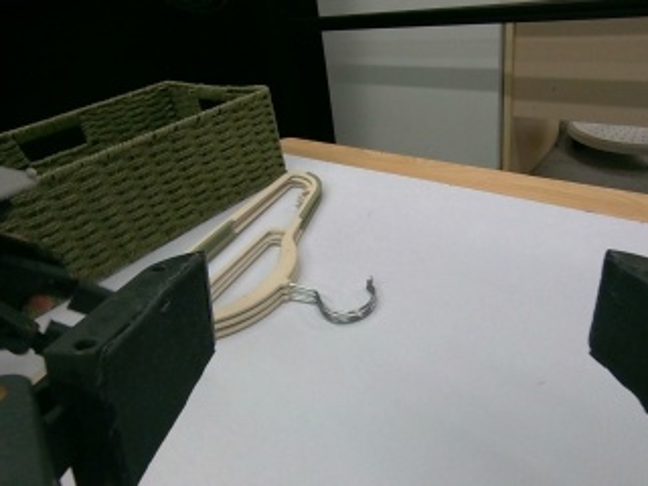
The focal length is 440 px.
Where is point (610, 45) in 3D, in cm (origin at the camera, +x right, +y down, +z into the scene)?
(81.2, -56.1, 117.4)

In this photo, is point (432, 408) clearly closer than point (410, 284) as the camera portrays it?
Yes

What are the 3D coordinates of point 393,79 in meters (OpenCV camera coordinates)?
(0.261, -0.604, 1.611)

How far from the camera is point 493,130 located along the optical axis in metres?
1.481

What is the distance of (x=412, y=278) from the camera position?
375mm

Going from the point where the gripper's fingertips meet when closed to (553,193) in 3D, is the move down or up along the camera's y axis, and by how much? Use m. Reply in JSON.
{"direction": "up", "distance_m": 0.065}

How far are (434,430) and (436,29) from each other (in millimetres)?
1467

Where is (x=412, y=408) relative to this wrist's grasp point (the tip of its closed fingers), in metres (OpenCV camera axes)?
(0.037, 0.094, 0.158)

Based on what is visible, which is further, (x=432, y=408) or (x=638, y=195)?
(x=638, y=195)

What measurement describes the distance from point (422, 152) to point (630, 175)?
78.7 cm

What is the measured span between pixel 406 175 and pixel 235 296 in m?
0.295

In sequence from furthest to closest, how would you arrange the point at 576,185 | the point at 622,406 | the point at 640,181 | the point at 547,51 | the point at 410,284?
the point at 640,181 > the point at 547,51 > the point at 576,185 > the point at 410,284 > the point at 622,406

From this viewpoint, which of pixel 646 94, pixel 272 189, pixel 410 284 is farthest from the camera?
pixel 646 94

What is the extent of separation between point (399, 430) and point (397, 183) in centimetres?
33.3

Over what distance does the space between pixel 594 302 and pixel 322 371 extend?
20.7cm

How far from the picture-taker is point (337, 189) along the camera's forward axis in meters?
0.548

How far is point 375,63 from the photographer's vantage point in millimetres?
1622

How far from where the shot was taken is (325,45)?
1715 millimetres

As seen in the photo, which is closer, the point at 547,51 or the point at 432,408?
the point at 432,408

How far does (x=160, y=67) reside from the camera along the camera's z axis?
1110mm

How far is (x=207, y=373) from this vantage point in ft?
1.085

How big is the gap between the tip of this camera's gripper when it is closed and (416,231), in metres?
0.334

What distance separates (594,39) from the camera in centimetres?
119.3

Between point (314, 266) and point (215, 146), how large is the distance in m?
0.206

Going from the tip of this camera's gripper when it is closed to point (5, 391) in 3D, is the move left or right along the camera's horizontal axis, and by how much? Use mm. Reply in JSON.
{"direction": "left", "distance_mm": 61}

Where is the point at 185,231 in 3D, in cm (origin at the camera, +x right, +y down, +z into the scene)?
(-15.9, -1.3, 52.4)

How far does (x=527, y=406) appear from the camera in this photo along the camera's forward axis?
0.253 m
